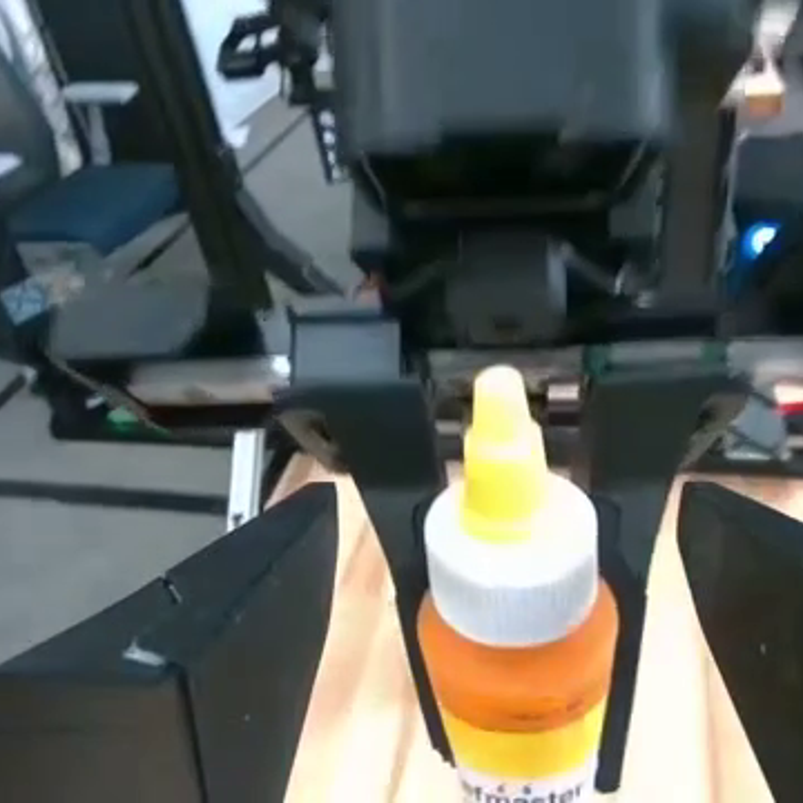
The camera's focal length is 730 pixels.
how much do we shift the wrist sideways to center the fingers on the orange bottle near (516, 610)
-> 0.2 cm to the left
In the end effector frame, what up/down move lines me up with the orange bottle near (516, 610)?
-> 0.9 cm down
